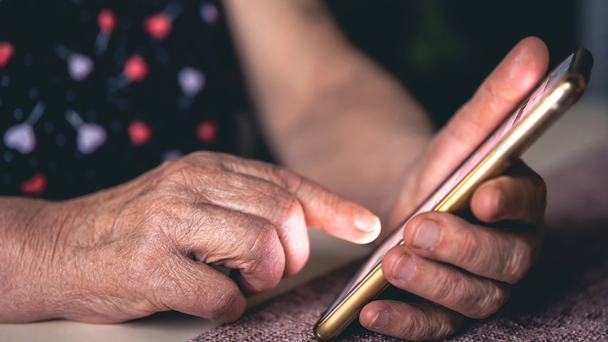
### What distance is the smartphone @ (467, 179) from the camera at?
10.3 inches

